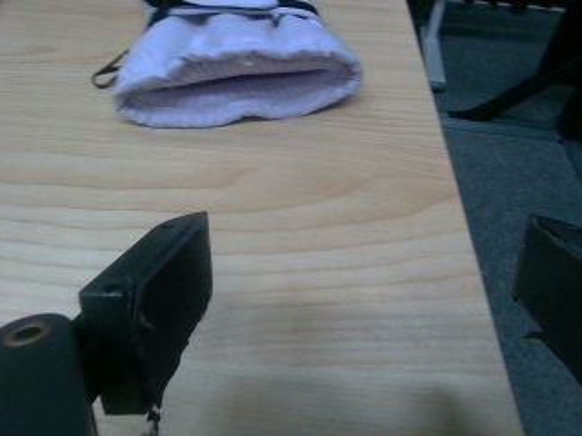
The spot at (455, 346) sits 12.3 centimetres from the camera.
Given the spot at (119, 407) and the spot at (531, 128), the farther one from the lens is the spot at (531, 128).
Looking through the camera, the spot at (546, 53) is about 131.7 centimetres away.
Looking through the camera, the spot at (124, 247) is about 15.0 centimetres away.
